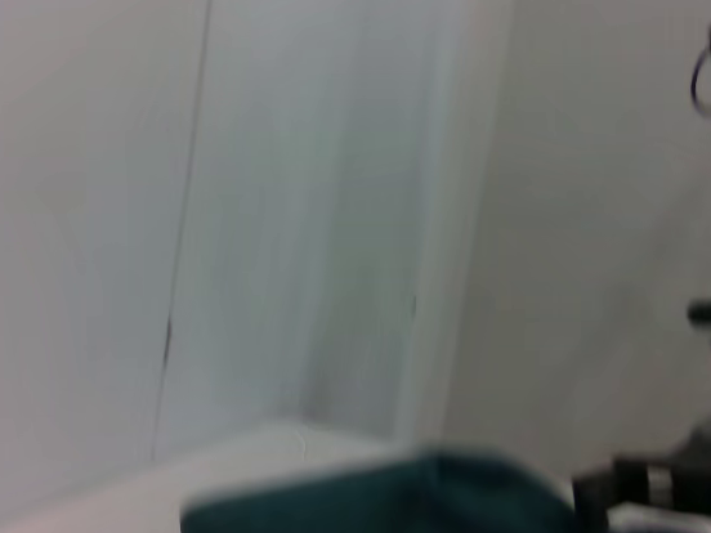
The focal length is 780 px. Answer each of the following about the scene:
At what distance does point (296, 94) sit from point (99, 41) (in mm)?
300

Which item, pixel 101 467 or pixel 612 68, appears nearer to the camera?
pixel 101 467

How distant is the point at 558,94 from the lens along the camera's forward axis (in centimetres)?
157.2

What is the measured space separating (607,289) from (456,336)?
30.2 centimetres

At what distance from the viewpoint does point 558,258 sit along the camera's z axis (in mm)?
1571

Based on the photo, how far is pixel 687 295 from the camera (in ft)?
4.96

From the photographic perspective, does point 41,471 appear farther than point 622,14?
No

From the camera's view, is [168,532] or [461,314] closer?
[168,532]

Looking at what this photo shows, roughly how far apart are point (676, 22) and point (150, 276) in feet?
4.07

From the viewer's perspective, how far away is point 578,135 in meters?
1.56

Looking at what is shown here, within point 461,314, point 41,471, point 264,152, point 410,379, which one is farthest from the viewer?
point 461,314

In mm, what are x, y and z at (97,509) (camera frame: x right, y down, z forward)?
(-218, 205, 655)

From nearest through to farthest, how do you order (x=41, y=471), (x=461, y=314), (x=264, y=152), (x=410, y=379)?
1. (x=41, y=471)
2. (x=264, y=152)
3. (x=410, y=379)
4. (x=461, y=314)

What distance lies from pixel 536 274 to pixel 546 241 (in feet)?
0.23

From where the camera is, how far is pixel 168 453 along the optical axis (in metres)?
0.74

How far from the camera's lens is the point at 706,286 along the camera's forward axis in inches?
59.27

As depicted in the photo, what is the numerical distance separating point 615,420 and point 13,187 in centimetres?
130.0

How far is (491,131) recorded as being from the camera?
1570 mm

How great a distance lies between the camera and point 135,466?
2.275 feet

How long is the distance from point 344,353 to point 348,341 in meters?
0.02

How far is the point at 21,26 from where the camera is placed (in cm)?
48.9

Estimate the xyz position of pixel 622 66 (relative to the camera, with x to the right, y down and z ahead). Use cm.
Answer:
(50.9, -38.2, 153.8)

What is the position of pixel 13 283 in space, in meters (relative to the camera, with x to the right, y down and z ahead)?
(-0.230, 0.012, 0.524)
